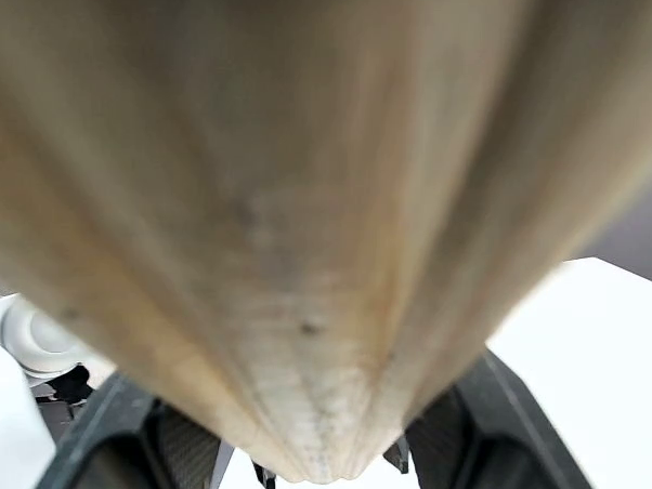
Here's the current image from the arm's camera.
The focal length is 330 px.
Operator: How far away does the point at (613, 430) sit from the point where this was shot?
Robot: Around 369mm.
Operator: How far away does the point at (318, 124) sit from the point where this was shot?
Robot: Around 47mm.
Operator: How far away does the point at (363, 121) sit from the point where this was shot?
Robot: Around 48mm.
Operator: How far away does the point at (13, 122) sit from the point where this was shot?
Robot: Around 52mm.
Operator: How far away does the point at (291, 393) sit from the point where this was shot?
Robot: Around 54mm.
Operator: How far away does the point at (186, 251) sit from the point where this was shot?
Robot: Around 51mm.
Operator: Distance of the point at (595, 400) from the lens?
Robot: I'd estimate 414mm.
